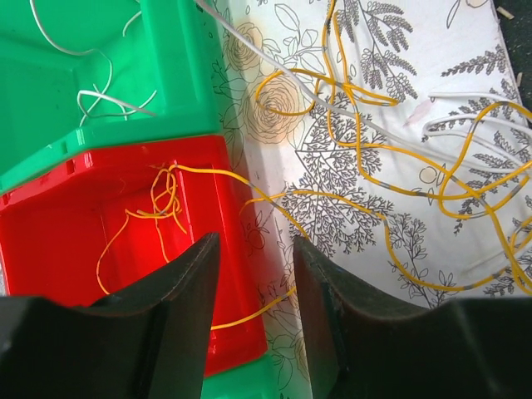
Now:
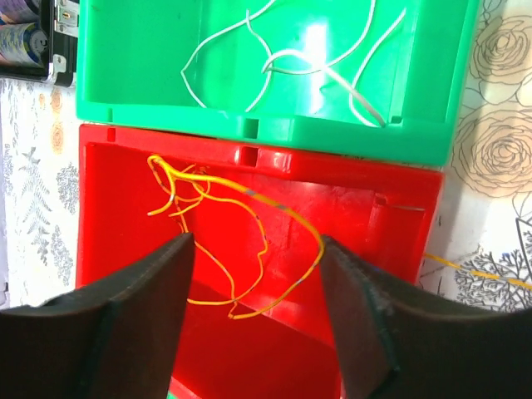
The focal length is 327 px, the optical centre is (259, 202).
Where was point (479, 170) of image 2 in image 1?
[263, 129]
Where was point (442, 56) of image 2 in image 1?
[180, 63]
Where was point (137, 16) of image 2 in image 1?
[18, 114]
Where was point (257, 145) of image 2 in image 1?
[71, 157]
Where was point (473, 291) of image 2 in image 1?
[296, 217]
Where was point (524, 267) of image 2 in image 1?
[313, 183]
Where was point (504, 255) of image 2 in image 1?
[300, 180]
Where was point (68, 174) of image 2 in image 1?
hidden
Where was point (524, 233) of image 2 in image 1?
[303, 159]
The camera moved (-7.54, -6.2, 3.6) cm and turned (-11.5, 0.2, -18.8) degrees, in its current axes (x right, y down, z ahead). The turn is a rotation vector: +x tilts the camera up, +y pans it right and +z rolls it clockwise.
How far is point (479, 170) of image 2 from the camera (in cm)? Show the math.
In image 1: (263, 129)
Lens distortion: small
With the camera's turn undone = (263, 129) rotated by (11.5, -0.2, 18.8) degrees = (298, 63)
Disparity in x = 298 - 479 = -181 px
Pixels from centre = 298 - 259 = 39 px
Depth = (focal length * move right - pixels from centre * move ahead) / disparity = (327 * (-7.54) - 39 * 3.6) / (-181) = (-2465.58 - 140.4) / (-181) = -2605.98 / (-181) = 14.4 cm
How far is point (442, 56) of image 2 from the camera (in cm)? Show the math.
In image 1: (180, 63)
Lens distortion: small
With the camera's turn undone = (180, 63) rotated by (11.5, -0.2, 18.8) degrees = (236, -44)
Disparity in x = 236 - 442 = -206 px
Pixels from centre = 236 - 259 = -23 px
Depth = (focal length * move right - pixels from centre * move ahead) / disparity = (327 * (-7.54) - (-23) * 3.6) / (-206) = (-2465.58 - (-82.8)) / (-206) = -2382.78 / (-206) = 11.6 cm
